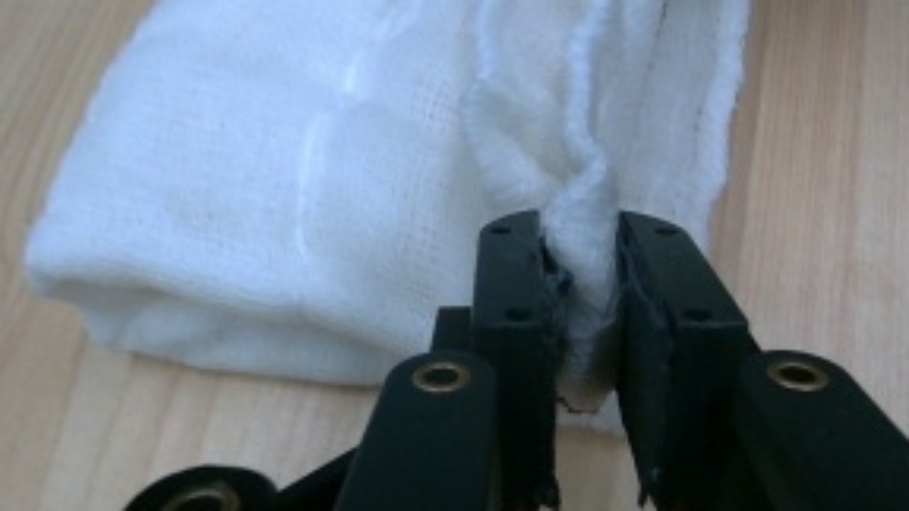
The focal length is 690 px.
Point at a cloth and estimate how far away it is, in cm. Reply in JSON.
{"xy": [399, 77], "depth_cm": 11.6}
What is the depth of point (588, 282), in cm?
9.6
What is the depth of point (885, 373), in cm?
13.1
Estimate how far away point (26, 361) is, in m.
0.15
